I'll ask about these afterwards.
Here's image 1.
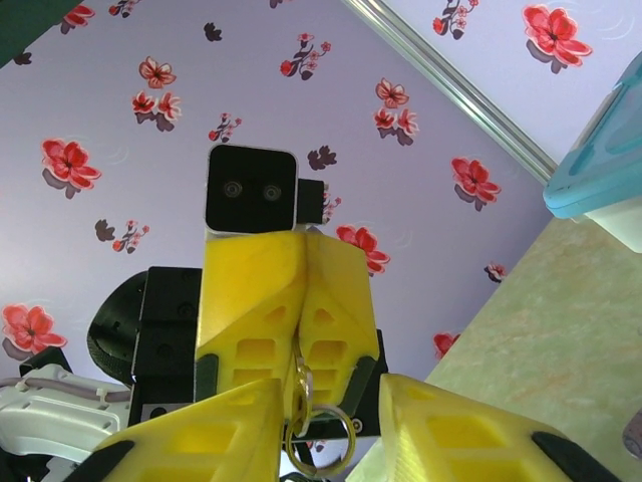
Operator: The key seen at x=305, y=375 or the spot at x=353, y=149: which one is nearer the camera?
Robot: key seen at x=305, y=375
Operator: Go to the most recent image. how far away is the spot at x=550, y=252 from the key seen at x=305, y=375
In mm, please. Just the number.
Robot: 640
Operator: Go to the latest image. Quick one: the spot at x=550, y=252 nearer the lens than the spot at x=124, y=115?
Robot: Yes
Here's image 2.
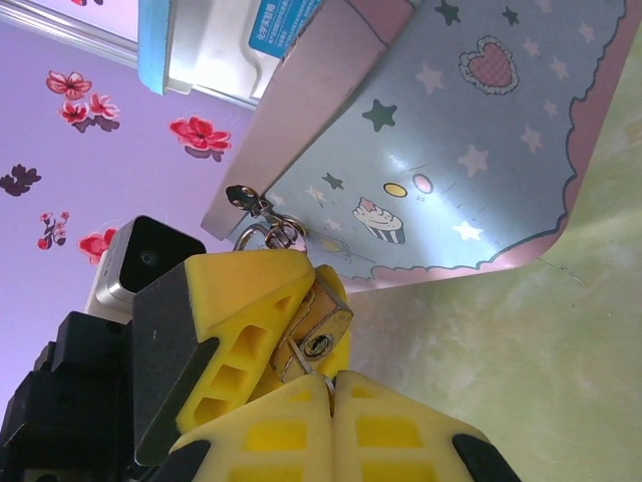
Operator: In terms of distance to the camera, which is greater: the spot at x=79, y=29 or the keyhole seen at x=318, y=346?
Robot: spot at x=79, y=29
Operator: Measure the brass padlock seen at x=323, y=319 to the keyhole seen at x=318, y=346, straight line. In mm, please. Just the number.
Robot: 10
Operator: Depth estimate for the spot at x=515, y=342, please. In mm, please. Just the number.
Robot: 150
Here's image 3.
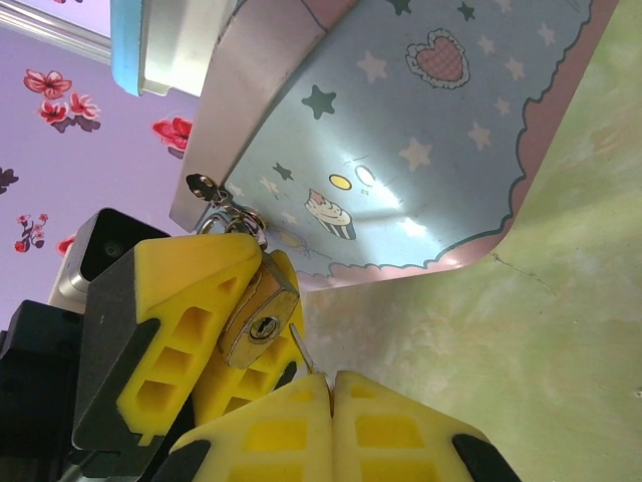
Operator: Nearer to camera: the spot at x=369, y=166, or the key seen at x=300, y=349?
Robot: spot at x=369, y=166
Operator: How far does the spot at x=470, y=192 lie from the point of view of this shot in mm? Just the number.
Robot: 88
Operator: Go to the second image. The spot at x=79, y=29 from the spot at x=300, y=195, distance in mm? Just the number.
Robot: 826
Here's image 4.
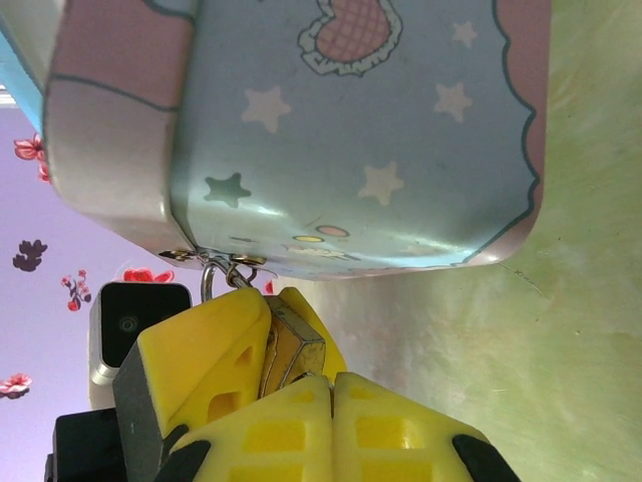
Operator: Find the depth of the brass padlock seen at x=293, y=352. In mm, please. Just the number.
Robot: 99
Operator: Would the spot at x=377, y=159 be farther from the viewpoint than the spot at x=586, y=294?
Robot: No
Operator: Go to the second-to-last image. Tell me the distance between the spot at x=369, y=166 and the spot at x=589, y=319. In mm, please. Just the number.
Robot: 86
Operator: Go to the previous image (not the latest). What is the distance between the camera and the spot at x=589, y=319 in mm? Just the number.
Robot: 117
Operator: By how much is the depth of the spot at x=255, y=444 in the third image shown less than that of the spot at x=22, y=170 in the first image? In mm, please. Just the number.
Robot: 632
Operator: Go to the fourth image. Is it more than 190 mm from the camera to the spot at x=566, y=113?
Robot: No
